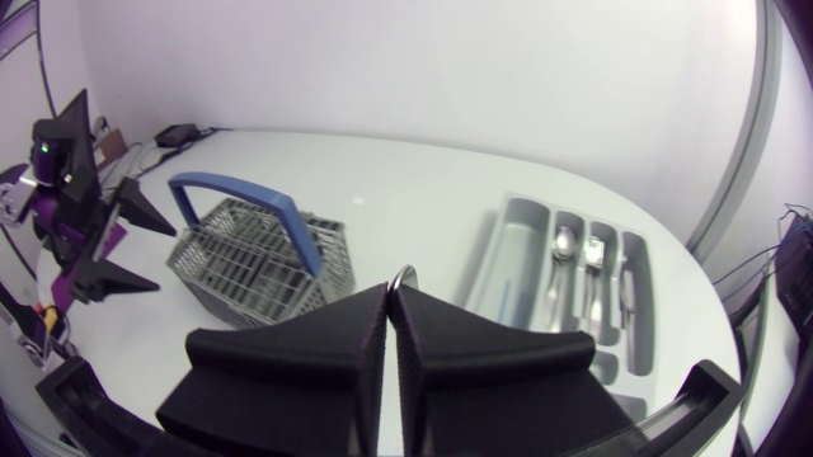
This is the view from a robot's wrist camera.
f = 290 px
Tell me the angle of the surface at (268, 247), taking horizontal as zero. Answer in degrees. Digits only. 3
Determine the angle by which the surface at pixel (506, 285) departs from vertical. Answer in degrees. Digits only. 89
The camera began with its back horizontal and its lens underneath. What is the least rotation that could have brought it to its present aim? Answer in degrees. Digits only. 46
